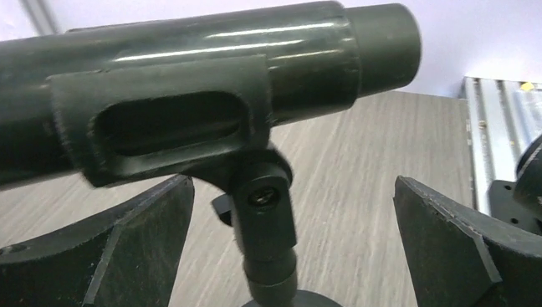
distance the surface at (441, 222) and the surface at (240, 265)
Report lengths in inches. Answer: ~9 inches
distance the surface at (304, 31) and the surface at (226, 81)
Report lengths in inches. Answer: ~1 inch
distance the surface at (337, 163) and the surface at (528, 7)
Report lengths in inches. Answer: ~12 inches
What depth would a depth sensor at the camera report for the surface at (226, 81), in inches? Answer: ~3 inches
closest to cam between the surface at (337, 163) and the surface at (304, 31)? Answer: the surface at (304, 31)
